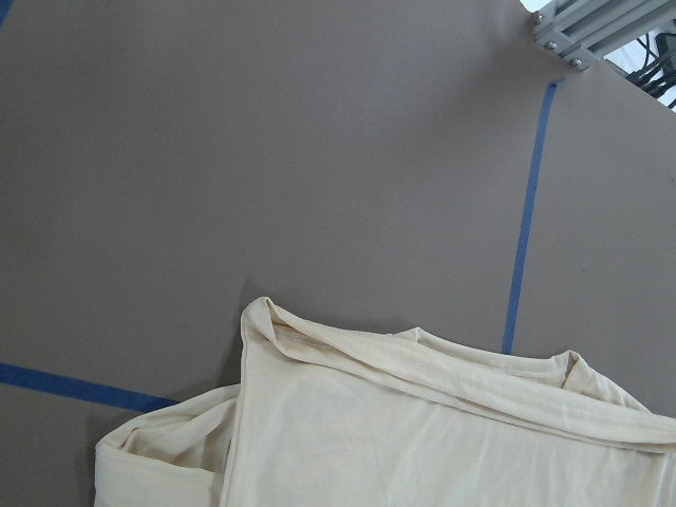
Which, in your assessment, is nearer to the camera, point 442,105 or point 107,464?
point 107,464

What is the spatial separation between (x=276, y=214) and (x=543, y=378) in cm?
25.8

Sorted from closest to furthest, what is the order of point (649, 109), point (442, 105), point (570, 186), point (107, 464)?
point (107, 464), point (442, 105), point (570, 186), point (649, 109)

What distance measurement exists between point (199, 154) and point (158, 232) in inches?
2.23

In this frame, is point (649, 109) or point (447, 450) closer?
point (447, 450)

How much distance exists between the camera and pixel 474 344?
380mm

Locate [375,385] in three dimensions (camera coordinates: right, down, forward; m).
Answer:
(0.026, 0.089, 0.339)

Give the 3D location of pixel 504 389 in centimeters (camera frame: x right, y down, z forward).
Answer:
(12.9, 10.4, 38.3)

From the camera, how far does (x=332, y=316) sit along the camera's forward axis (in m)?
0.336

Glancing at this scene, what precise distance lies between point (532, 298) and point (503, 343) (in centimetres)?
5.1

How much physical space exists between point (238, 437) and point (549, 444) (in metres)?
0.252

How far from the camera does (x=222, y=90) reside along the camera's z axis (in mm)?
324

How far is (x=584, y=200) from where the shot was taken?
0.454 metres

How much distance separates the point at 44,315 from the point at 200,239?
9.4 cm

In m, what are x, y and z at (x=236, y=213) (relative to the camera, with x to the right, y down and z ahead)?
(-0.066, -0.027, 0.318)

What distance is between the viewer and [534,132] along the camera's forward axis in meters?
0.438

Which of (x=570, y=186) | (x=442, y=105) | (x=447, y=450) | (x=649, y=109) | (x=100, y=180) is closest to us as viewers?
(x=100, y=180)

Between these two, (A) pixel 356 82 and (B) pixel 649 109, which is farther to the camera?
(B) pixel 649 109

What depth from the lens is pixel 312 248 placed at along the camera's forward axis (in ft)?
1.102

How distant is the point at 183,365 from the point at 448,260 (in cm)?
20.8

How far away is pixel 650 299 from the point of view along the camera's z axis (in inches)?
18.68

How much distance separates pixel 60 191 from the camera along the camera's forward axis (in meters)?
0.278

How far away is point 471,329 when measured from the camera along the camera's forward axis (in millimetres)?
381
